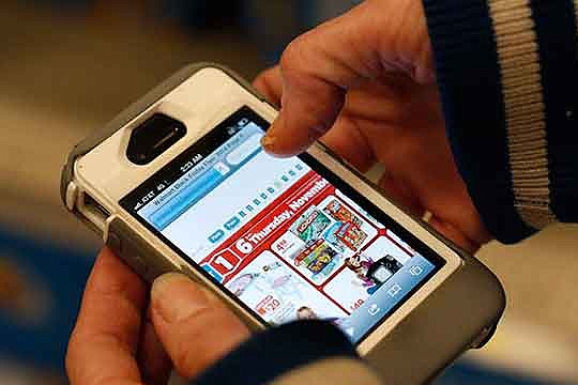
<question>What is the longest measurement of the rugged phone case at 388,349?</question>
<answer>Approx. 0.129 meters</answer>
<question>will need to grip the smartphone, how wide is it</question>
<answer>Approx. 0.054 meters</answer>
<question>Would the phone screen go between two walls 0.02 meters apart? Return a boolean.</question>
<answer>False</answer>
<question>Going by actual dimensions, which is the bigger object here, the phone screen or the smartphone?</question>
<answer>The smartphone</answer>
